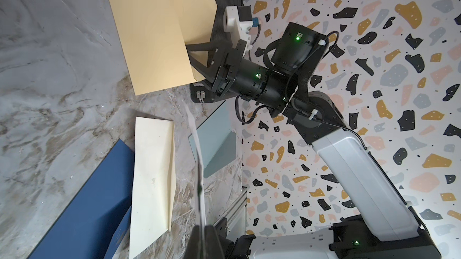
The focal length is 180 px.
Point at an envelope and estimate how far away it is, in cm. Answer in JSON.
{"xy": [162, 1], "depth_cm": 26.6}
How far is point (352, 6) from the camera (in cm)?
53.7
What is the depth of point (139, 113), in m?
0.311
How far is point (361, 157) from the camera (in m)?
0.260
